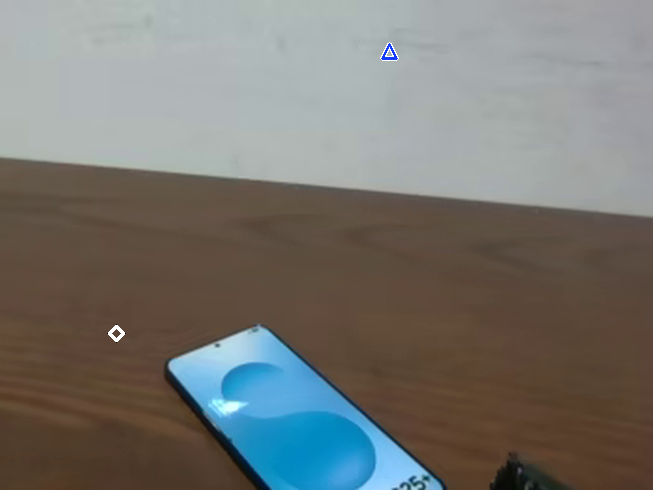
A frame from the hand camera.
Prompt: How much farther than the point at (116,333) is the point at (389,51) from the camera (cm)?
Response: 18.8 centimeters

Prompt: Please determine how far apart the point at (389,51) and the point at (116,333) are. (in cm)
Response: 34.9 centimeters

